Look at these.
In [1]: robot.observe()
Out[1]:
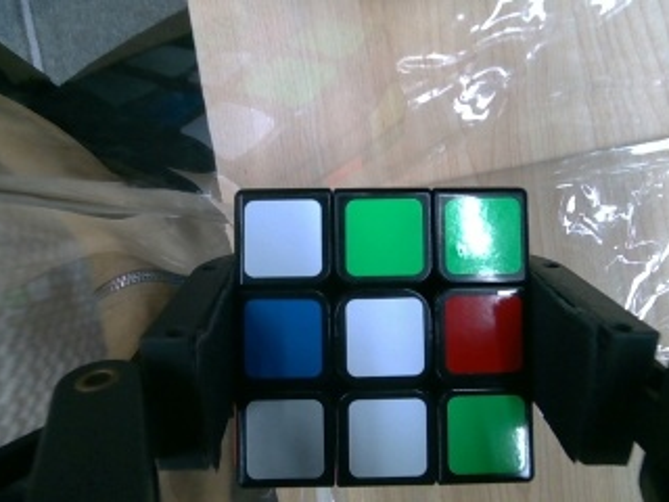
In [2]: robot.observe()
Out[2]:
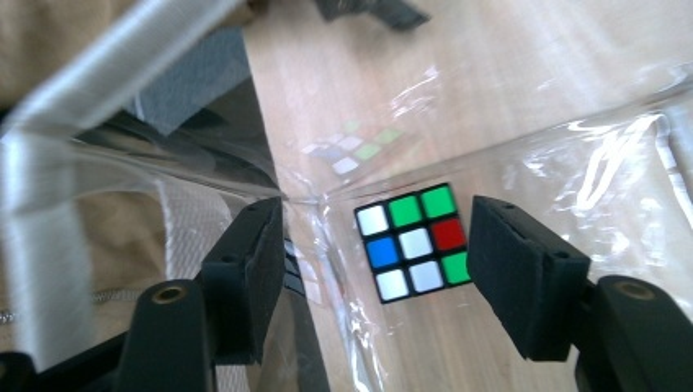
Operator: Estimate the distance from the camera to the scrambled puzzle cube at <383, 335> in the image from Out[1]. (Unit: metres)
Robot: About 0.088 meters from the camera.
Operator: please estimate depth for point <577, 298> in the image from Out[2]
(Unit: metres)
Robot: Point <577, 298> in the image from Out[2] sits about 0.069 meters away.
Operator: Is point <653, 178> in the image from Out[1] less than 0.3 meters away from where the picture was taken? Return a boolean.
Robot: True
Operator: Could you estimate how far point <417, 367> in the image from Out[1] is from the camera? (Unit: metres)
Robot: Somewhere near 0.088 meters.
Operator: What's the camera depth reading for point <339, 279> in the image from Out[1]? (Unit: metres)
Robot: It's 0.090 meters away.
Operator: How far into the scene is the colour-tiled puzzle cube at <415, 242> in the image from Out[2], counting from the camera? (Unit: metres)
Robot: Depth: 0.195 meters.
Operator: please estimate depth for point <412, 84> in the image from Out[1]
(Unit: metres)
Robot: Estimated at 0.212 meters.
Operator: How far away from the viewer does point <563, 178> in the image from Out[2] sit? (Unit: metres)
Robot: About 0.233 meters from the camera.
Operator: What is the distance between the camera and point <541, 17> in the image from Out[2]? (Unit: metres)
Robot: Maybe 0.244 meters.
